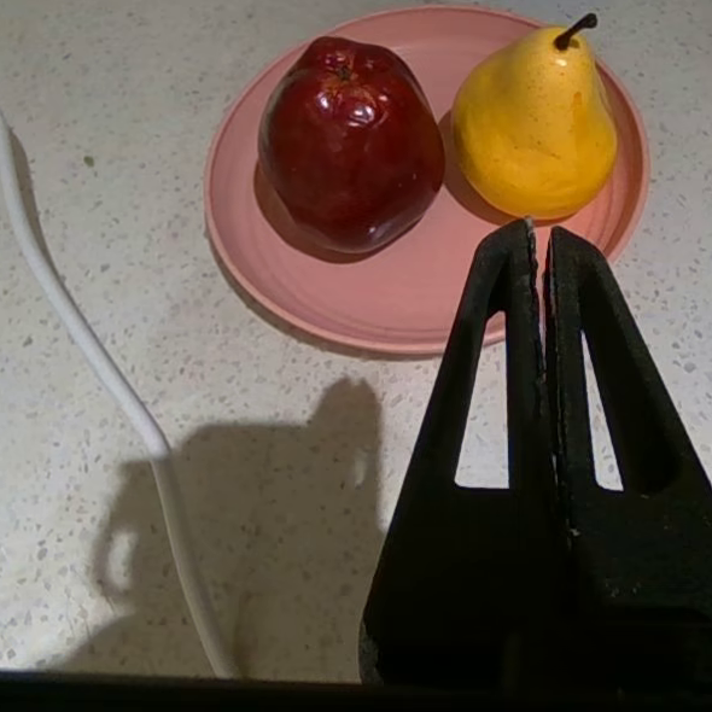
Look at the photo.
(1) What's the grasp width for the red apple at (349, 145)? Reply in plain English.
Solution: Looks like 0.068 m.
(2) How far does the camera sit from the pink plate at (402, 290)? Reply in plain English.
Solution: I'd say 0.328 m.
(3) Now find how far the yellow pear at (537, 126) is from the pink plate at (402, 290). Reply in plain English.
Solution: Around 0.088 m.
